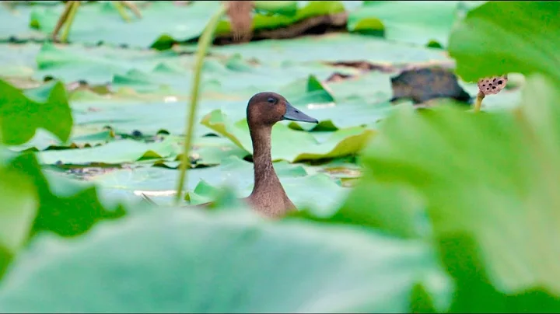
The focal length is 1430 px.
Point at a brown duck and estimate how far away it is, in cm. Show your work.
Position in the image: (262, 157)
Opposite edges: (262, 214), (273, 93)
Span in the image = sqrt((273 - 262)^2 + (214 - 93)^2) = 121 px
True span: about 17.0 cm
Depth = focal length * true span / span in the image = 1430 * 17.0 / 121 = 200.9 cm
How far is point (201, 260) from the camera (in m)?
0.89
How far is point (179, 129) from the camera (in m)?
2.35
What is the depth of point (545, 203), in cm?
91.0
